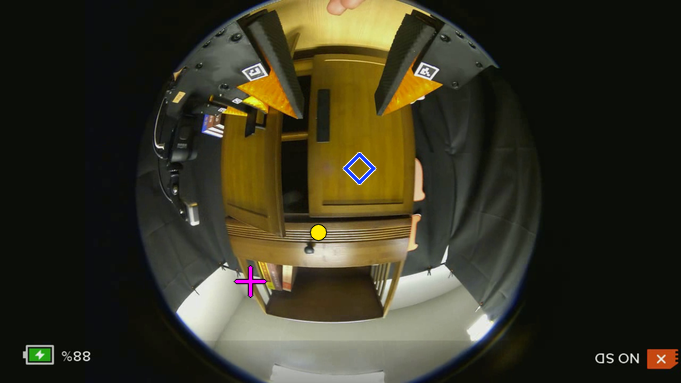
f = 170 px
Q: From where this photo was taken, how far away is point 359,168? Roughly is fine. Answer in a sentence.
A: The distance from the camera to point 359,168 comes out to 39 cm.
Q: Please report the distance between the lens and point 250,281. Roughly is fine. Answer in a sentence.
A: Looking through the camera, point 250,281 is about 53 cm away.
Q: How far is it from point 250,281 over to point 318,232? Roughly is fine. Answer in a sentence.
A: Point 250,281 and point 318,232 are 47 cm apart.
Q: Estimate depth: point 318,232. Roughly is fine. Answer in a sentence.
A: The distance between the lens and point 318,232 is 39 cm.
